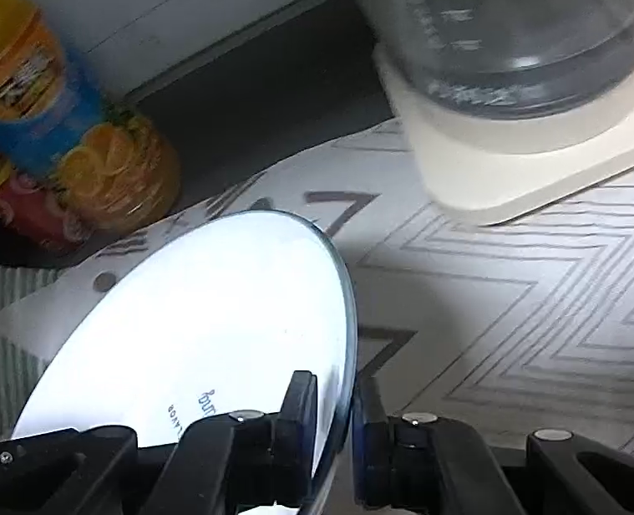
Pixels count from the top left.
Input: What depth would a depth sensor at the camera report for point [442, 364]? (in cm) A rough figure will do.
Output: It's roughly 28 cm from the lens.
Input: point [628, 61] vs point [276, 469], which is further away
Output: The more distant is point [628, 61].
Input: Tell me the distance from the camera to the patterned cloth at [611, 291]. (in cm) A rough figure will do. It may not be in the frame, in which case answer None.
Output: That's 26 cm.
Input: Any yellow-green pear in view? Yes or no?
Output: No.
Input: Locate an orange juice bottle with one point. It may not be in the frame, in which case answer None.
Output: [9, 65]
